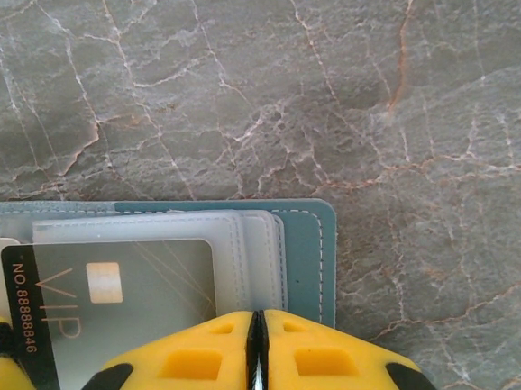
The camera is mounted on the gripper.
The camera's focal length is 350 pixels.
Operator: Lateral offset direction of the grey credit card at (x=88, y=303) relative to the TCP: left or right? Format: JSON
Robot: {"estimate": "left"}
